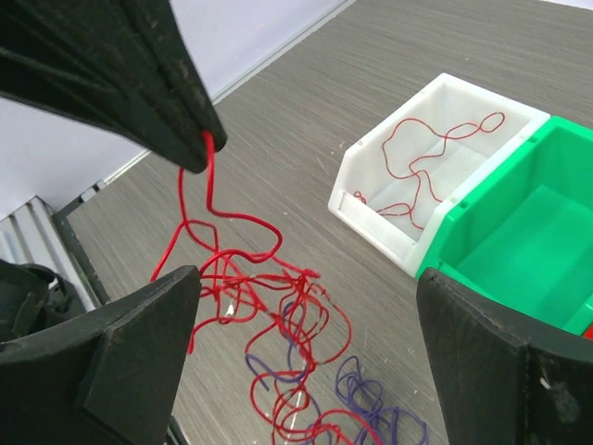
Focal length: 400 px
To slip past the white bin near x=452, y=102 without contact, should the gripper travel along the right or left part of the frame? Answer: left
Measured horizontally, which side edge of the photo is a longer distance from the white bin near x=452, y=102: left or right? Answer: left
